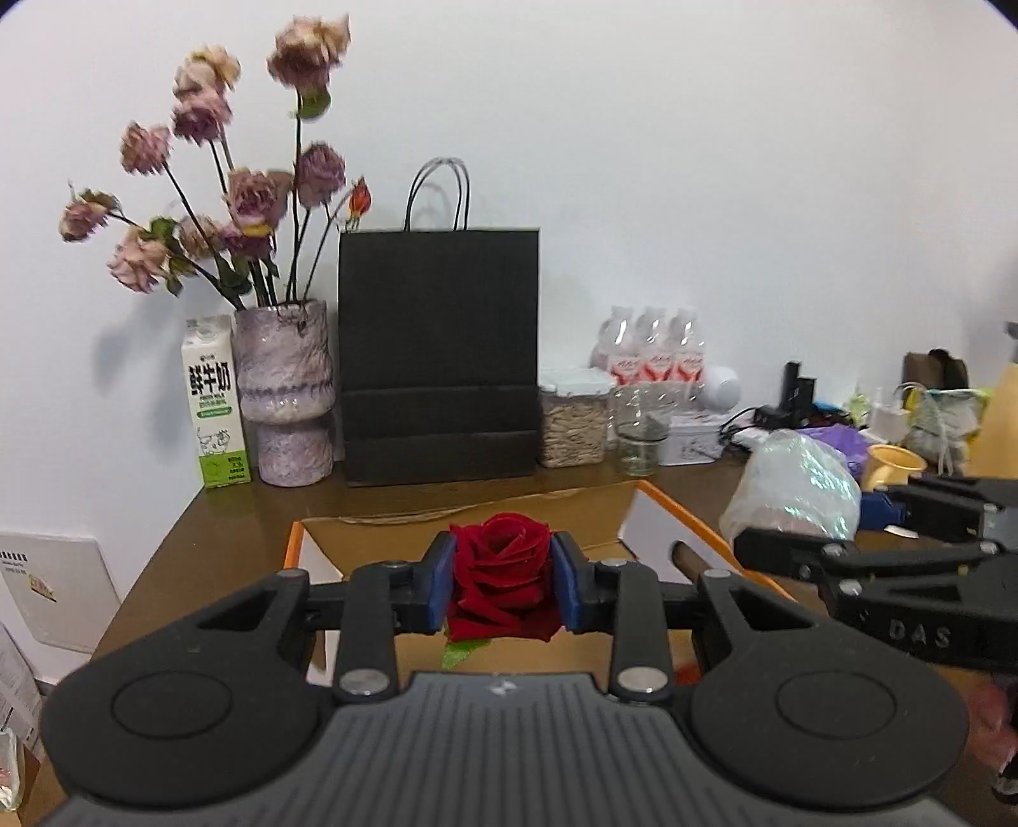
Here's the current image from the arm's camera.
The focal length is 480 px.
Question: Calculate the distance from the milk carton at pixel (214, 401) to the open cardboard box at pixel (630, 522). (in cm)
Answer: They're about 54.5 centimetres apart.

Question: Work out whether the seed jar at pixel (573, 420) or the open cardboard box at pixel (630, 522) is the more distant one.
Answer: The seed jar, by depth.

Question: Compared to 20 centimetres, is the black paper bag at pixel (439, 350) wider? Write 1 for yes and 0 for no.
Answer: 1

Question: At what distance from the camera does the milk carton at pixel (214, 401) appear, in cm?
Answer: Its depth is about 55.6 centimetres.

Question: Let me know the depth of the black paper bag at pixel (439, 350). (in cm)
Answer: I'd say 59.1 centimetres.

